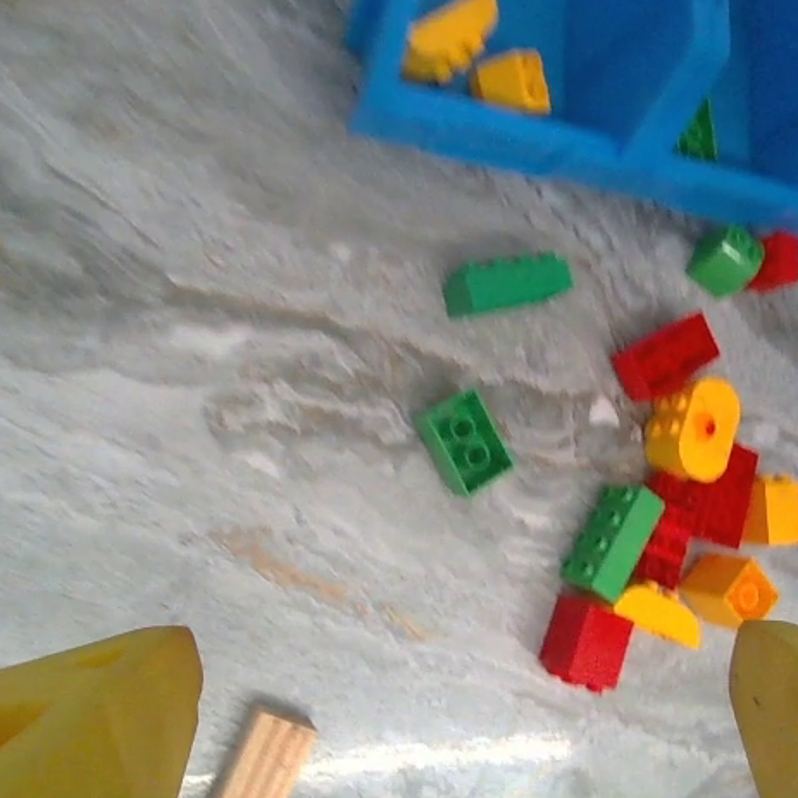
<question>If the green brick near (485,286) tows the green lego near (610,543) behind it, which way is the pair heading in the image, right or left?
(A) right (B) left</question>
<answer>B</answer>
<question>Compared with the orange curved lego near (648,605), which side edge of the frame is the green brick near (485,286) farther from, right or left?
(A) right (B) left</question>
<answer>A</answer>
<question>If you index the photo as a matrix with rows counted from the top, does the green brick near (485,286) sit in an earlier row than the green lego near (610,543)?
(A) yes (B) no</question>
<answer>A</answer>
